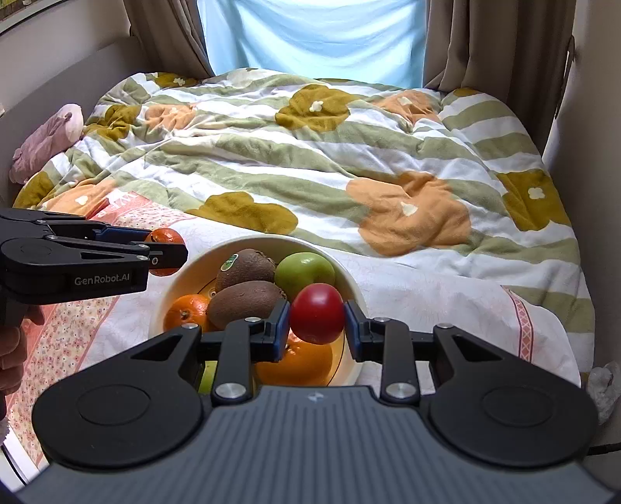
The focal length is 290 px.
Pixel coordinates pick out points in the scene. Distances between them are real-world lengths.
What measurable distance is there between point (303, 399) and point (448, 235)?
559mm

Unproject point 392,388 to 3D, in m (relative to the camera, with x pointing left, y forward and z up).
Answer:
(-0.018, 0.058, -0.034)

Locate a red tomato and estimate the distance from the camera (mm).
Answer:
(317, 318), 128 mm

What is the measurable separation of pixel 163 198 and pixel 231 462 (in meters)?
0.789

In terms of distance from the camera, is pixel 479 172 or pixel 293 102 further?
pixel 293 102

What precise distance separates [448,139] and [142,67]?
156.3 centimetres

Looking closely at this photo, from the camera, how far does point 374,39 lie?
42.33 inches

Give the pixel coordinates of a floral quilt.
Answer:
(311,155)

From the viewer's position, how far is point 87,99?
91.8 centimetres

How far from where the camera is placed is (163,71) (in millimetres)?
1267

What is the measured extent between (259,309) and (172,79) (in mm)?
1489

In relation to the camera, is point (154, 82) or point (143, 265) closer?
point (143, 265)

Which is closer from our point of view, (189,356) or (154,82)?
(189,356)

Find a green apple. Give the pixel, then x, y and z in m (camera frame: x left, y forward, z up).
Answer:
(305, 271), at (0.007, 0.240, -0.028)

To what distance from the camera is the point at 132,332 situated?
260 millimetres

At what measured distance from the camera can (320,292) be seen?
0.445 ft

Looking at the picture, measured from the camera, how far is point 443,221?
0.553 metres

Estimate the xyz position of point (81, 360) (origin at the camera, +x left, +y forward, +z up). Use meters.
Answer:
(0.271, 0.232, -0.143)

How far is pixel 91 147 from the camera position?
0.793m

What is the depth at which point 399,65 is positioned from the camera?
3.690 ft
